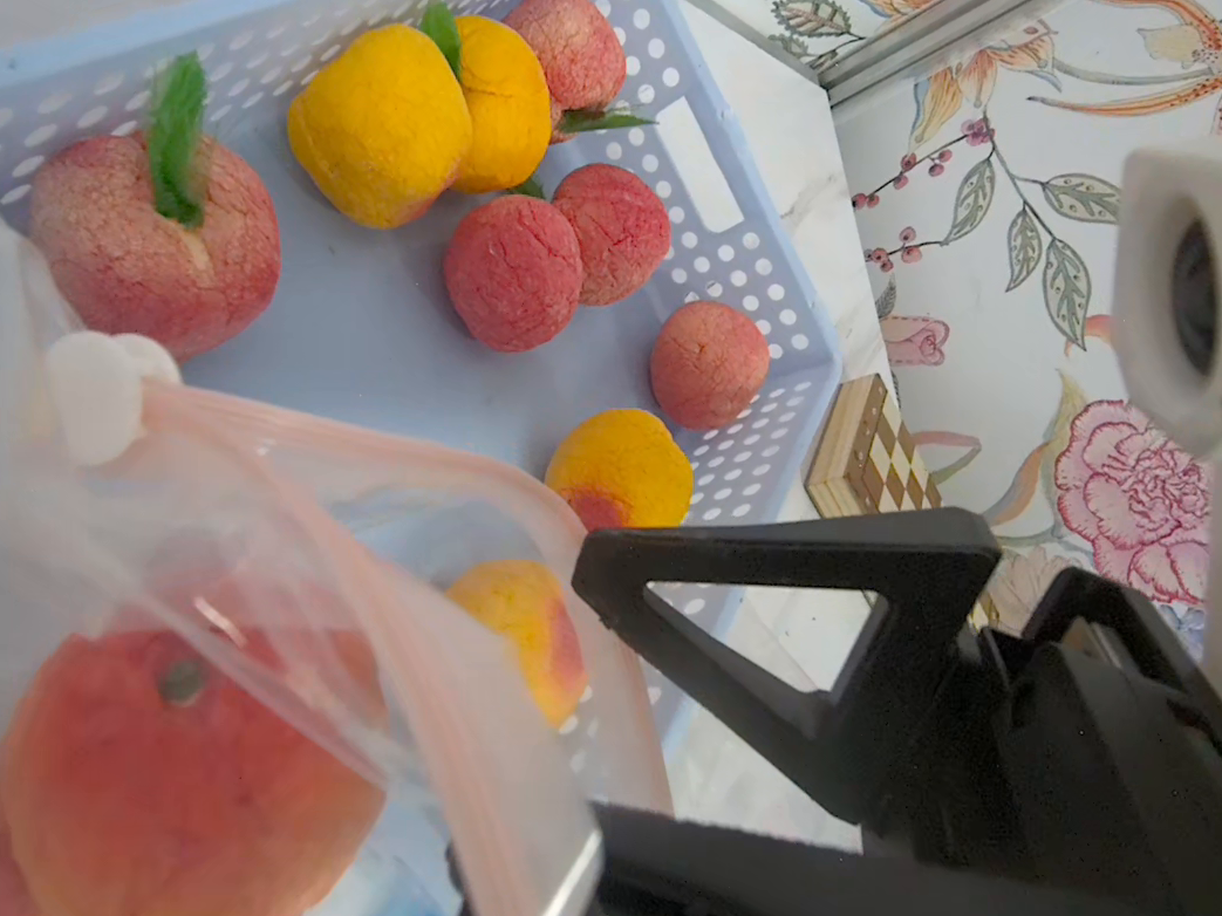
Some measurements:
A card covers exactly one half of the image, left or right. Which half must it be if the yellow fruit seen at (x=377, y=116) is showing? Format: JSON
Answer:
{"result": "right"}
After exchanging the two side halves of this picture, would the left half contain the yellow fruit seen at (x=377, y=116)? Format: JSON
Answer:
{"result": "no"}
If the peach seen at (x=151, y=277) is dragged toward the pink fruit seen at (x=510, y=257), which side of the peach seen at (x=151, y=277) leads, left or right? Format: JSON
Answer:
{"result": "right"}
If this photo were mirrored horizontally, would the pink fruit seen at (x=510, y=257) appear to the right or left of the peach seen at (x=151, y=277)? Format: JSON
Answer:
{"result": "left"}
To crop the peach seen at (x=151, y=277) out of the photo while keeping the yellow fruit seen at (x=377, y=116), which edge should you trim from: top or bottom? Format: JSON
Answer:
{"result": "bottom"}
